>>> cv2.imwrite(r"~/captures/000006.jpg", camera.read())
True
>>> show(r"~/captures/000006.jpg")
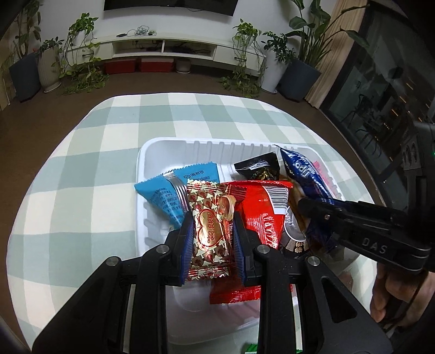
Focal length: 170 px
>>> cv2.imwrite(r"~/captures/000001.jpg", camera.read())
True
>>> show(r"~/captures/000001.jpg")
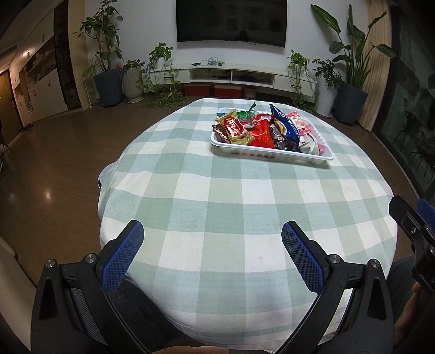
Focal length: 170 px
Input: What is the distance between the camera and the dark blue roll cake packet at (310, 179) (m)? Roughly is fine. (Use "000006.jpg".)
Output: 0.15
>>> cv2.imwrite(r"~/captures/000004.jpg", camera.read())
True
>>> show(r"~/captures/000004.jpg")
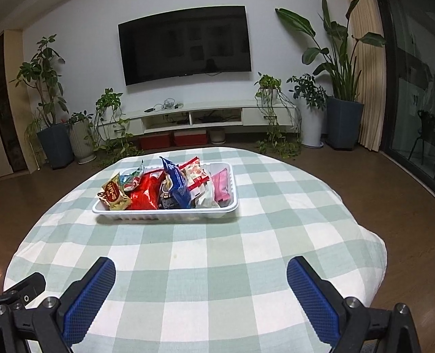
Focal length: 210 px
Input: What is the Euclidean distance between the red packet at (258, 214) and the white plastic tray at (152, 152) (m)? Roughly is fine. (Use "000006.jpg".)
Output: 0.12
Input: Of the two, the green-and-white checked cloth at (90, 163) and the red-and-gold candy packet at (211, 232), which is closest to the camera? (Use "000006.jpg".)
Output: red-and-gold candy packet
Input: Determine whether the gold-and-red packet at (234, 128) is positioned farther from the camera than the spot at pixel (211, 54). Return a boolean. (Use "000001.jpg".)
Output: false
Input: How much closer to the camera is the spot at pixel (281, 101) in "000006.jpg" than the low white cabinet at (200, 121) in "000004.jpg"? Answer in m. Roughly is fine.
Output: 0.37
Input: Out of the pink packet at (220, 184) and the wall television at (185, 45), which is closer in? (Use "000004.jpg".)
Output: pink packet
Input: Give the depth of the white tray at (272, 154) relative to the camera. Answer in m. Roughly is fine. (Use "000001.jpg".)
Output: 0.31
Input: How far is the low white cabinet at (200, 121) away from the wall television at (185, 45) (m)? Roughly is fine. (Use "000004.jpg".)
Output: 0.86
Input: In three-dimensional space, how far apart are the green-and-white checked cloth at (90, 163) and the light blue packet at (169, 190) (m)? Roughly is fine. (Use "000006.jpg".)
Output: 0.12
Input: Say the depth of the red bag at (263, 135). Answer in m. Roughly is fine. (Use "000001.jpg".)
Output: 0.32
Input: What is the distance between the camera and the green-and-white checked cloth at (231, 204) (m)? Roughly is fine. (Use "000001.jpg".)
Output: 0.24
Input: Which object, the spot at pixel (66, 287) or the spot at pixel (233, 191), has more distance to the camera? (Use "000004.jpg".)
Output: spot at pixel (233, 191)
